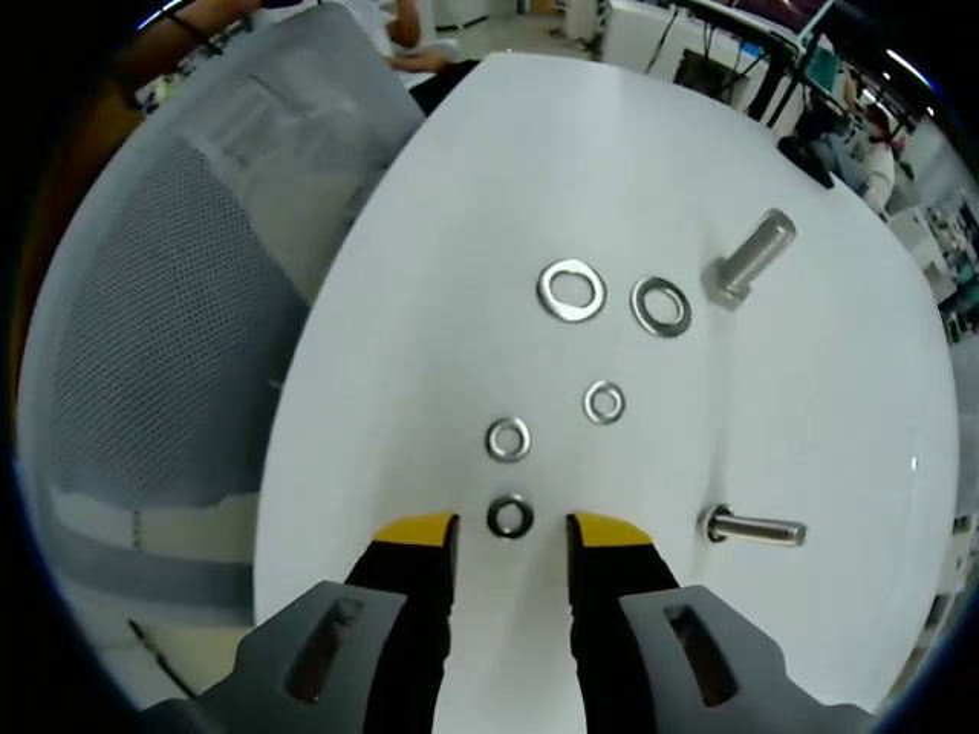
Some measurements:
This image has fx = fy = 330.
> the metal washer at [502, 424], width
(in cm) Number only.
1.8
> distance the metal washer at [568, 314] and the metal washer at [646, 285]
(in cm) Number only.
4.9
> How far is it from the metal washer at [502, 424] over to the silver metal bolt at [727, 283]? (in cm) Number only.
14.4
